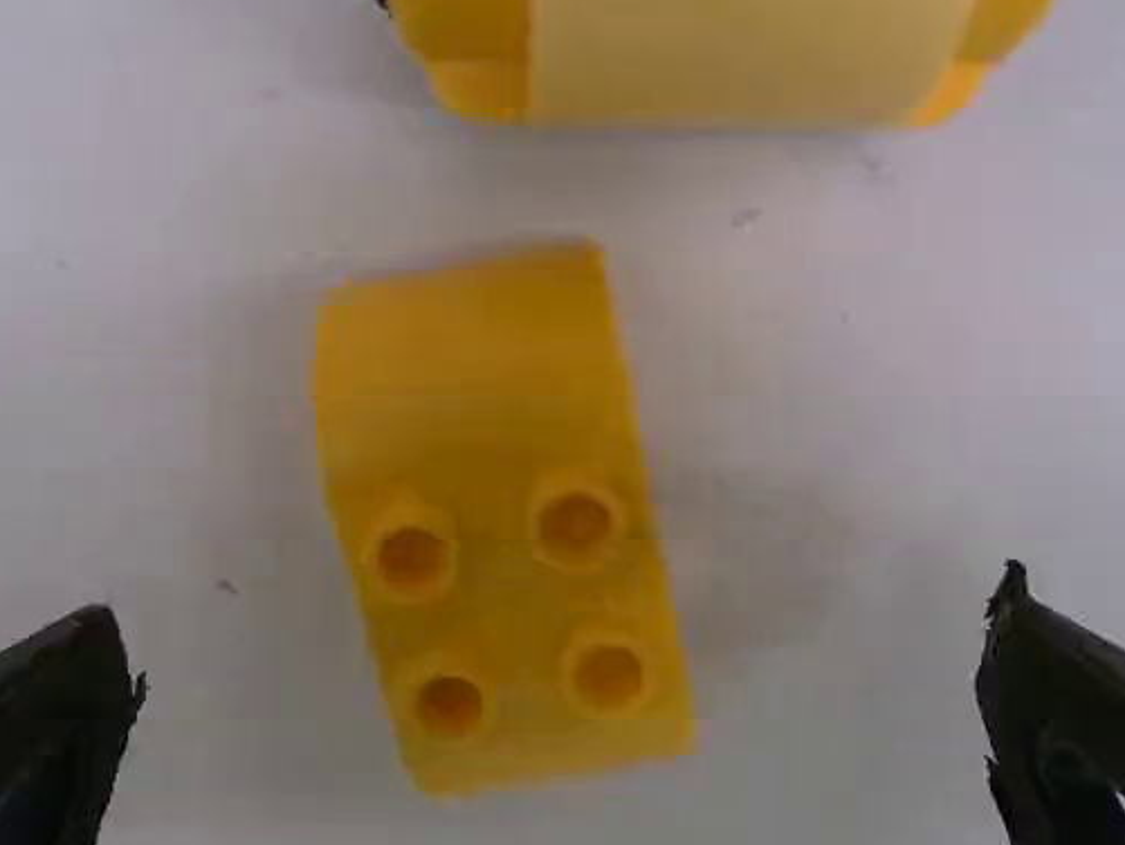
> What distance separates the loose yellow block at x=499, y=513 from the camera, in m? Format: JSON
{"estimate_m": 0.087}
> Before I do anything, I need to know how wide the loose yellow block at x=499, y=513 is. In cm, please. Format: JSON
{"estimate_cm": 3.1}
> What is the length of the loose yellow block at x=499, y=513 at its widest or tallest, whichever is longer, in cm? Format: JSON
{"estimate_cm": 5.7}
